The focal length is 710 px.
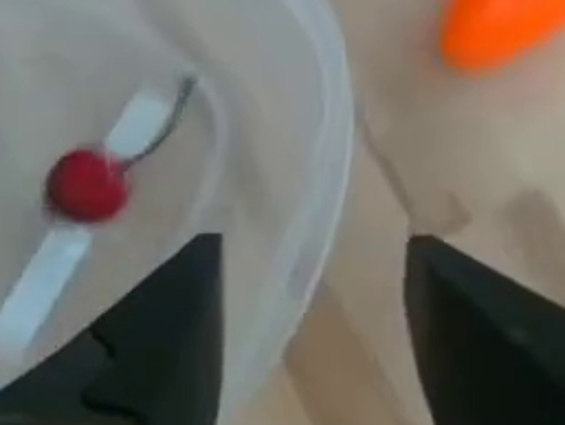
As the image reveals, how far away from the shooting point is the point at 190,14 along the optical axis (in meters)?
0.229

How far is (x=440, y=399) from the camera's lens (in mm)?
93

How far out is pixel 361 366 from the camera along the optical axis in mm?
230

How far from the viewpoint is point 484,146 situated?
23.6cm

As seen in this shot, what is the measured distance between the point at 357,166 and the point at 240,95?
0.144 feet

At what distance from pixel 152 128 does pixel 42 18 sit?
51mm

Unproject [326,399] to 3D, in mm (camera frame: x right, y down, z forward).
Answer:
(13, 57, 229)

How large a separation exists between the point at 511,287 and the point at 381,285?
0.145m

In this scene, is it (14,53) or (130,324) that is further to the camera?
(14,53)

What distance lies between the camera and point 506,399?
7.5 centimetres

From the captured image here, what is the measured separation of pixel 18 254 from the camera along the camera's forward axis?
0.221 metres

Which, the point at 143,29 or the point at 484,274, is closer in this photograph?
the point at 484,274

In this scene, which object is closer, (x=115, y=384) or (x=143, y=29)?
(x=115, y=384)

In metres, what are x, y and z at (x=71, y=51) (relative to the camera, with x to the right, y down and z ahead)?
(-0.068, -0.052, 0.225)

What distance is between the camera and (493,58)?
0.716ft

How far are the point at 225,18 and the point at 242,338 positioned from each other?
10.2cm

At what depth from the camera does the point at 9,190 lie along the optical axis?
22.2 centimetres
